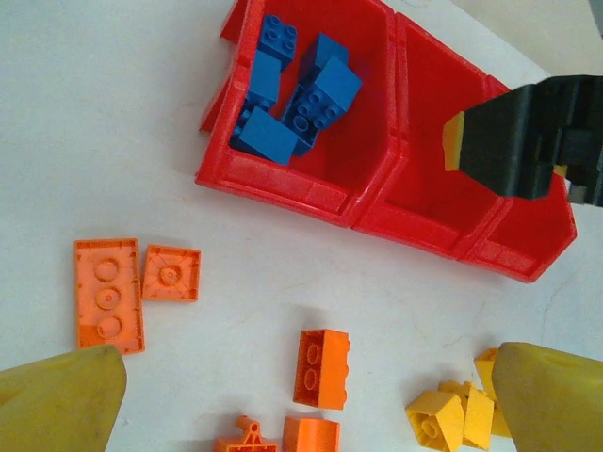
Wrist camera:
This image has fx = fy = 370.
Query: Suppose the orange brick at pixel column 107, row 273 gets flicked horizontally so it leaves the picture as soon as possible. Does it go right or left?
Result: left
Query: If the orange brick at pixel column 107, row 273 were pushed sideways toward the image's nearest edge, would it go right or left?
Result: left
